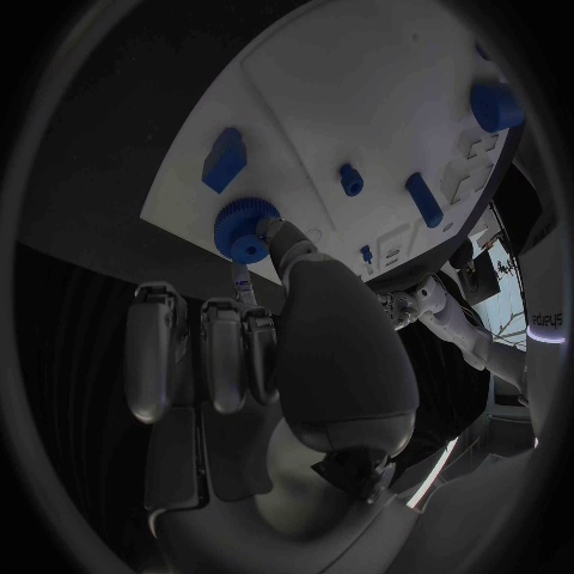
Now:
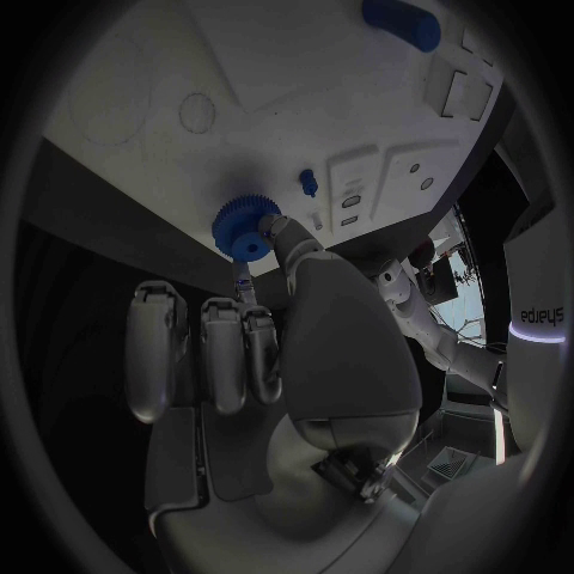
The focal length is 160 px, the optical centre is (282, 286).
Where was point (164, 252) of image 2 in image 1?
[262, 297]
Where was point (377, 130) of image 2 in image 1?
[408, 216]
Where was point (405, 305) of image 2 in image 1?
[442, 313]
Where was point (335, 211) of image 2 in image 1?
[382, 260]
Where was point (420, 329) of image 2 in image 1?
[456, 333]
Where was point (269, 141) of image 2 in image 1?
[346, 240]
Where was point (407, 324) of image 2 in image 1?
[444, 330]
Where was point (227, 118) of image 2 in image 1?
[326, 236]
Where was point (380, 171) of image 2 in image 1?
[412, 232]
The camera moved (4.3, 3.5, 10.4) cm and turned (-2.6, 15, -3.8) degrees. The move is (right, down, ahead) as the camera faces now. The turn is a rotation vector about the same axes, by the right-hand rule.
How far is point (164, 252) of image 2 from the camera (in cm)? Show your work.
In image 1: (262, 297)
Lens distortion: too large to triangulate
Estimated depth ≈ 18.0 cm
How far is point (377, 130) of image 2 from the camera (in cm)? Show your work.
In image 1: (408, 216)
Lens distortion: too large to triangulate
Estimated depth ≈ 10.1 cm
